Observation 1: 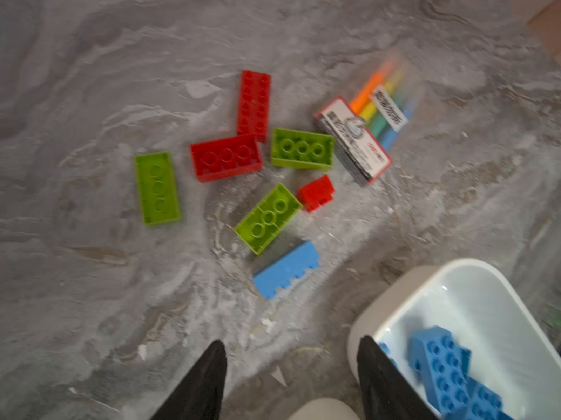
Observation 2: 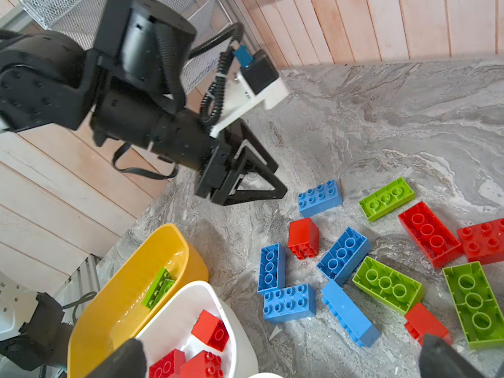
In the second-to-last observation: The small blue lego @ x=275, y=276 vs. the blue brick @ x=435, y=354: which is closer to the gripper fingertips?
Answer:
The small blue lego
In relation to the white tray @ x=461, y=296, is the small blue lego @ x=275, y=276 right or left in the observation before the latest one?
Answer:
Left
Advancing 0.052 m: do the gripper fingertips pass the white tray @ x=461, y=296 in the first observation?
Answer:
No
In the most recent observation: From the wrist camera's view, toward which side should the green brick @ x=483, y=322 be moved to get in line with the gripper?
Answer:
Left
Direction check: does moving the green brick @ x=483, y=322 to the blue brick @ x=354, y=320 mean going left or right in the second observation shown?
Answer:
Left
